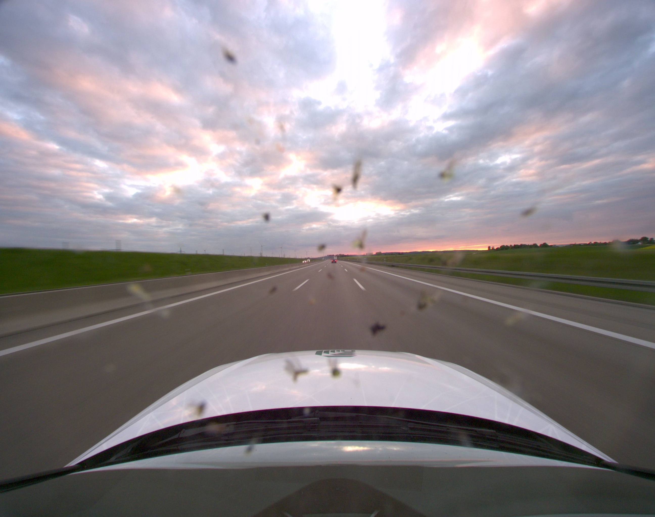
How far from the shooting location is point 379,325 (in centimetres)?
543

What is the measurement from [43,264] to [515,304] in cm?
4065

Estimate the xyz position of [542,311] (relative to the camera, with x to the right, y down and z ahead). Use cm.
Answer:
(564, 145, 656)

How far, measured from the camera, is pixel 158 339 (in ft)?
15.5

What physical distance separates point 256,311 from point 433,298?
6070 mm

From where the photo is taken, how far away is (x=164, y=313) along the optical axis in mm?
7072

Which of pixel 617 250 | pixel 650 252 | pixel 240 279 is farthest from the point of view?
pixel 240 279

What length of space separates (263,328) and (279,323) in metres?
0.50

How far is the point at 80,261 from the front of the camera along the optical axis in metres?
30.3

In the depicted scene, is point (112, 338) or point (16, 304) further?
point (16, 304)

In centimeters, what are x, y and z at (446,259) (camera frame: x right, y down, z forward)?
(1249, 24, 2675)

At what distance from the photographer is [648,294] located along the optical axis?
7.28m

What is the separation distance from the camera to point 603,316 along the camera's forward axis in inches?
233

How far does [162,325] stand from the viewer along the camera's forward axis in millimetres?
5798

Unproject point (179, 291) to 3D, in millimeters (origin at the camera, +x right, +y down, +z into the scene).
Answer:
(-6716, 1496, 10788)

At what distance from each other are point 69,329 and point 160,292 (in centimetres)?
432

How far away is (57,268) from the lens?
26.6m

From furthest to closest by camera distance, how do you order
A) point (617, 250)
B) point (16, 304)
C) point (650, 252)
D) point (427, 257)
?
point (427, 257) > point (617, 250) > point (650, 252) > point (16, 304)

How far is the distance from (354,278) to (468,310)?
12.1 metres

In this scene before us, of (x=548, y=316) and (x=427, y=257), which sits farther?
(x=427, y=257)

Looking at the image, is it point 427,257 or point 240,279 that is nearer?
point 240,279

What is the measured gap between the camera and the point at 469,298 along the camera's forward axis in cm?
870

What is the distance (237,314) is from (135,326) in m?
2.26
